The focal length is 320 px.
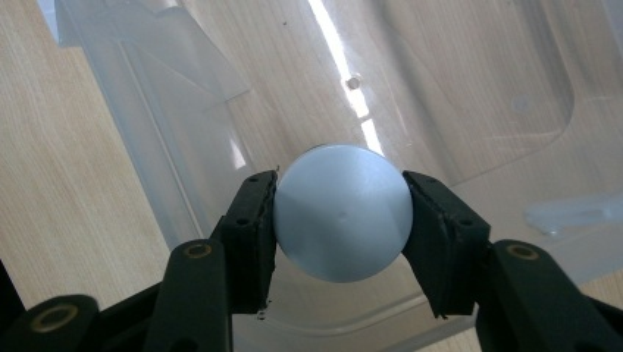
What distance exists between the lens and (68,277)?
178 millimetres

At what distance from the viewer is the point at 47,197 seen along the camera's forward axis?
17.6 cm

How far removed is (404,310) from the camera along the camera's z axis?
0.585ft

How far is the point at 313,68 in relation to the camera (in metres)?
0.172

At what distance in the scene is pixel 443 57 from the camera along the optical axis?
0.172 metres

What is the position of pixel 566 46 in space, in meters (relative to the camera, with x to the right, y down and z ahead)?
(0.139, -0.070, 0.172)

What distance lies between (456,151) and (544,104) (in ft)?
0.179

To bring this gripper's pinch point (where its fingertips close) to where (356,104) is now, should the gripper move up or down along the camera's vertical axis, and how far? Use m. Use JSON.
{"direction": "up", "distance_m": 0.045}

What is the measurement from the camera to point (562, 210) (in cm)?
17.6

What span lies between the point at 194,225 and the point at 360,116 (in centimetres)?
10.9

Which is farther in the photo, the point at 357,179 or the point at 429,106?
the point at 429,106

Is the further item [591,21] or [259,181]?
[591,21]

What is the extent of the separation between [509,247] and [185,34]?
6.95 inches

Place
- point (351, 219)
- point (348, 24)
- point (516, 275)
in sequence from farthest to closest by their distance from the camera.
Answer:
point (348, 24) → point (351, 219) → point (516, 275)

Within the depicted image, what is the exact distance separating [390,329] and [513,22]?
182 millimetres

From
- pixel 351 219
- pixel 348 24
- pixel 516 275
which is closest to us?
pixel 516 275

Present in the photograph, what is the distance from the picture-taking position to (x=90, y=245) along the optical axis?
0.582ft

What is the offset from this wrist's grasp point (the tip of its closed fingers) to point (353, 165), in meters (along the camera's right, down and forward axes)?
(0.002, -0.009, -0.027)

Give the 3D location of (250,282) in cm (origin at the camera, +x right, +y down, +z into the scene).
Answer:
(-1.4, 2.5, 7.4)

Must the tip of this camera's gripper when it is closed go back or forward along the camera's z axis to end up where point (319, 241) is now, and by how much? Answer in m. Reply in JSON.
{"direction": "back", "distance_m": 0.029}

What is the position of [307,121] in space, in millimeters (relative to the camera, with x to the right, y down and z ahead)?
(-2, -30, 174)

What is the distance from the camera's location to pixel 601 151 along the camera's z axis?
17.4cm

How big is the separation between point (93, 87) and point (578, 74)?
0.265 m

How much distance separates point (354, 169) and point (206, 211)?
0.382 ft

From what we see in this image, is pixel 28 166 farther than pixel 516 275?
Yes

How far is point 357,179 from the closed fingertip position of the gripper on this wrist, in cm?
2.9

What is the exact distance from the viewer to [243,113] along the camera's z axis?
17.3cm
